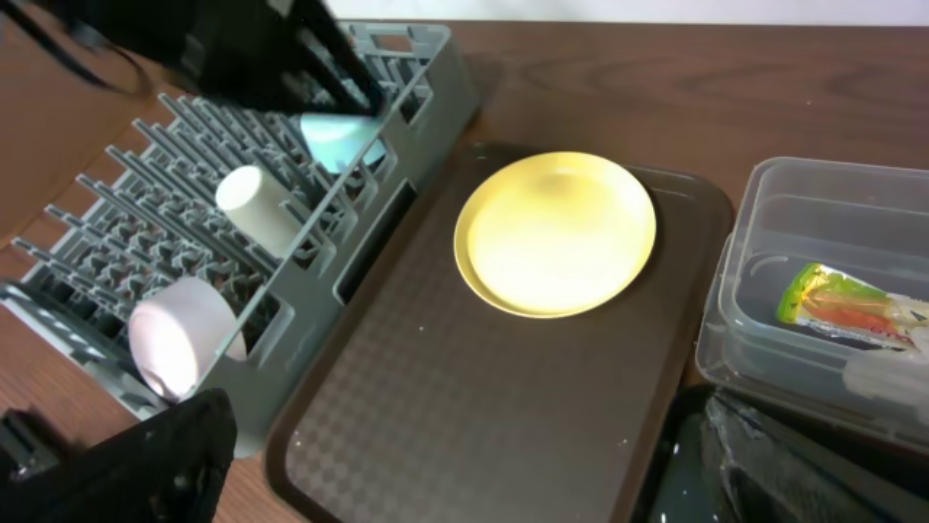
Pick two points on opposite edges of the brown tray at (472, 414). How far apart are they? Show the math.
Actual size ≈ 29.9 cm
Opposite edges: (355, 293), (665, 410)
Size in the image = √((665 − 355)² + (410 − 293)²) = 331 px
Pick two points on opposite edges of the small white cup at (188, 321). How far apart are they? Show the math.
Actual size ≈ 9.8 cm
Opposite edges: (140, 371), (218, 292)
Size in the image = √((218 − 140)² + (371 − 292)²) = 111 px
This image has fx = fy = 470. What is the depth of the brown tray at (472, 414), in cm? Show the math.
Distance = focal length × actual size / size in the image = 470 × 29.9 / 331 = 42.5 cm
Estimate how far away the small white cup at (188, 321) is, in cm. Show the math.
Distance = focal length × actual size / size in the image = 470 × 9.8 / 111 = 41.5 cm
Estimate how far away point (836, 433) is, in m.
0.300
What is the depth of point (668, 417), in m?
0.336
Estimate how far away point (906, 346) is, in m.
0.304
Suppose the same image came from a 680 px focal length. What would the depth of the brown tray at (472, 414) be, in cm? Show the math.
Distance = focal length × actual size / size in the image = 680 × 29.9 / 331 = 61.4 cm
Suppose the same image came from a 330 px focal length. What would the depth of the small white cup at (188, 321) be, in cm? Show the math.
Distance = focal length × actual size / size in the image = 330 × 9.8 / 111 = 29.1 cm
